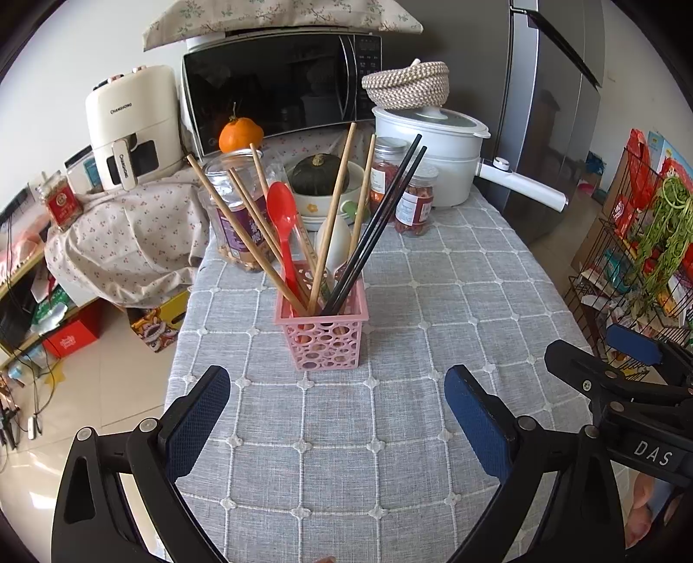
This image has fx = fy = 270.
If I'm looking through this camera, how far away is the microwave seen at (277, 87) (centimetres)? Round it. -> 43cm
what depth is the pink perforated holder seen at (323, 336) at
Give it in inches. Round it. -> 9in
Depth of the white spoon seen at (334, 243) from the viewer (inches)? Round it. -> 10in
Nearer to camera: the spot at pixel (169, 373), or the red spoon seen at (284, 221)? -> The red spoon seen at (284, 221)
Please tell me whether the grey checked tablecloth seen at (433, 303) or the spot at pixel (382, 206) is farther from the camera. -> The grey checked tablecloth seen at (433, 303)
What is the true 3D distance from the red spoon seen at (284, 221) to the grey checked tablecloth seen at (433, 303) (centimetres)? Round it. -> 23cm
